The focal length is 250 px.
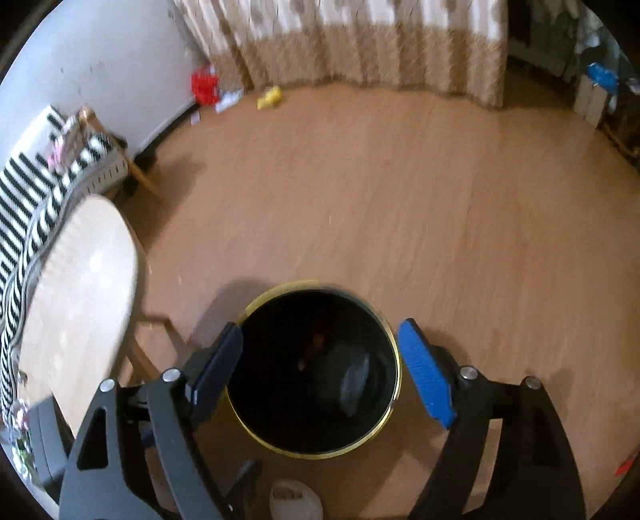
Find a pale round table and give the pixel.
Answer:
(76,288)

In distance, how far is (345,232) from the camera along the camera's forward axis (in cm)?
68.3

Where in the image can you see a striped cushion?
(28, 200)

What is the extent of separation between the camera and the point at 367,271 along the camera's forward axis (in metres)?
0.614

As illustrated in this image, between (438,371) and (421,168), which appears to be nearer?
(438,371)

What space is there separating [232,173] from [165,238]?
400 millimetres

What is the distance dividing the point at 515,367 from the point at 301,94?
1.589m

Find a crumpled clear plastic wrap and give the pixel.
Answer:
[356,380]

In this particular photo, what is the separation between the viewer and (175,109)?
1399mm

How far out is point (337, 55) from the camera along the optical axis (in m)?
1.040

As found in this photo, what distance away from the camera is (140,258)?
204mm

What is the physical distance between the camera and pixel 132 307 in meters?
0.172

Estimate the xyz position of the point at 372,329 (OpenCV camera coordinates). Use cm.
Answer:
(7.5, 9.9, 34.6)

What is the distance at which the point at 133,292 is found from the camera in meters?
0.177

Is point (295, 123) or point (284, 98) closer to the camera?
point (295, 123)

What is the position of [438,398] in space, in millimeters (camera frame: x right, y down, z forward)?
(42, 49, 71)

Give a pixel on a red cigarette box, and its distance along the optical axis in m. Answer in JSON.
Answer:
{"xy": [316, 344], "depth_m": 0.498}

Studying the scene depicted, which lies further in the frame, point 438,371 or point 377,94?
point 377,94

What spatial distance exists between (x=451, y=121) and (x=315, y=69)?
880 mm

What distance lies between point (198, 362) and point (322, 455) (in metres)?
0.259

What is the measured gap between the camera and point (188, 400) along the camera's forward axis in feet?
0.214
